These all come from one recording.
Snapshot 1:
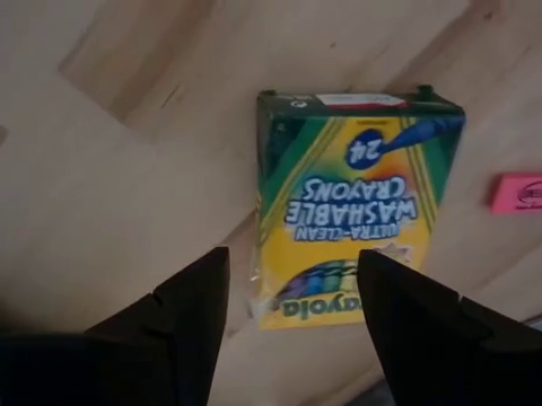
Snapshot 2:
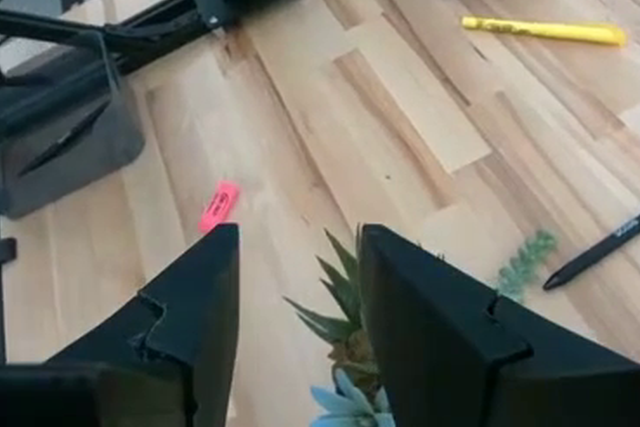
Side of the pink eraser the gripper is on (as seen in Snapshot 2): right
